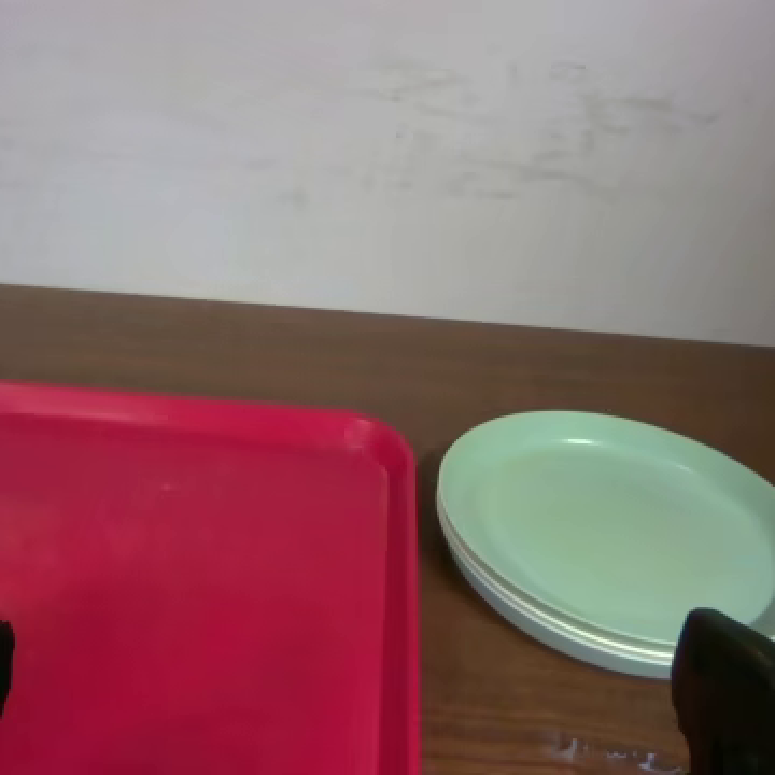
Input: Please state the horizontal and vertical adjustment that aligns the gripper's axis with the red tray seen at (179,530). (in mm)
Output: 84 to the left; 147 down
